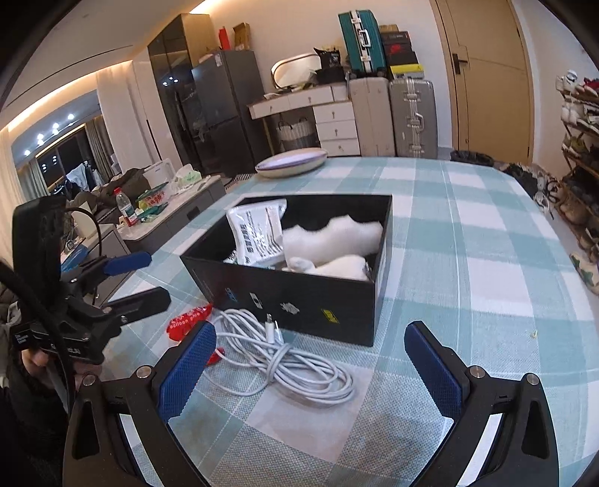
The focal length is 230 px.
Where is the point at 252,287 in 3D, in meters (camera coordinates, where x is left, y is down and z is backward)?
(0.045, 0.022, -0.173)

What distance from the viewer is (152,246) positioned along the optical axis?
30.99 inches

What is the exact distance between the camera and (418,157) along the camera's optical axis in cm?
153.0

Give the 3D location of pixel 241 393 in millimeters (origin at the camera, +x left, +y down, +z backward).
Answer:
(55, 106, -155)

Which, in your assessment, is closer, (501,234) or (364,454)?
(364,454)

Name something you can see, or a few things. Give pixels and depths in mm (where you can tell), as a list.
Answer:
- coiled white cable (291, 363)
- side counter (168, 209): 905 mm
- black box (299, 296): 157 mm
- red-and-clear balloon packet (187, 322)

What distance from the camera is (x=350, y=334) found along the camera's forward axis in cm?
16.5

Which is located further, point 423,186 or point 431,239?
point 423,186

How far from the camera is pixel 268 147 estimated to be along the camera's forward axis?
86.86 inches

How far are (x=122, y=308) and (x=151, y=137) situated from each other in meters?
3.70

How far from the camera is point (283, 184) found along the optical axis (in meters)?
0.49

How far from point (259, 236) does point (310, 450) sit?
198 mm

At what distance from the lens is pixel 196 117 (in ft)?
6.88

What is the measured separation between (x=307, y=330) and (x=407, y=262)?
5.15 inches

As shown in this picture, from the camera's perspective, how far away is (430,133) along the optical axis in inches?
53.78

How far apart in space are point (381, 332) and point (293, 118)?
2417 millimetres

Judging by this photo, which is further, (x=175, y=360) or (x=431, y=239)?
(x=431, y=239)

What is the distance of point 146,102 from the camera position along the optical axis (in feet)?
6.63
